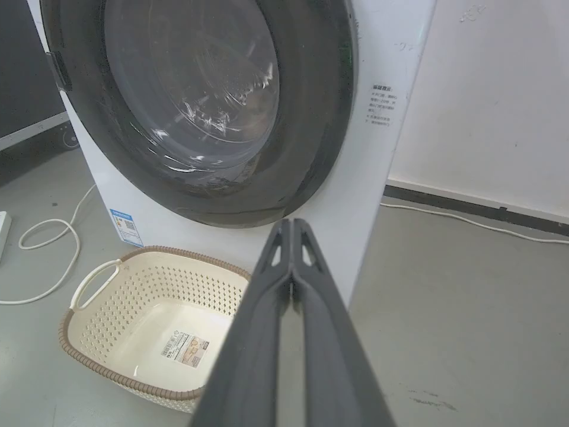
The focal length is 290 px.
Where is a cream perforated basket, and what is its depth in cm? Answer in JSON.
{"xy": [144, 331], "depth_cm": 60.5}
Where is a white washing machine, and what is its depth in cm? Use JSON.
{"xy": [236, 96], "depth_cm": 43.4}
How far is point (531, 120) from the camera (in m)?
0.74
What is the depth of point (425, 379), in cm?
54.7
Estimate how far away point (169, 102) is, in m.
0.50
